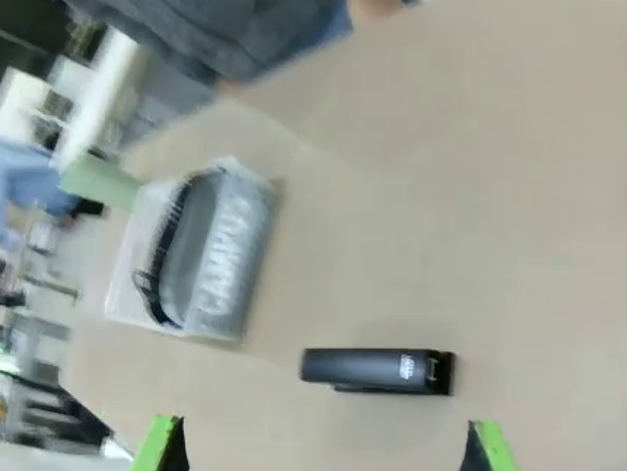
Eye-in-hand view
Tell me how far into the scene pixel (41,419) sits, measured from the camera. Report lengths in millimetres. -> About 2233 mm.
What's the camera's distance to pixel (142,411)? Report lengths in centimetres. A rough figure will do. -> About 72 cm.
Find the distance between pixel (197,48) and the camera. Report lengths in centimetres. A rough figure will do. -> About 80 cm.
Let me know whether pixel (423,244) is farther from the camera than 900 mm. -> No.
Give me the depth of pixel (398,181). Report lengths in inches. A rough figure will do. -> About 19 in.
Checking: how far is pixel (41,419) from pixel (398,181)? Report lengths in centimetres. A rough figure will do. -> About 244 cm.
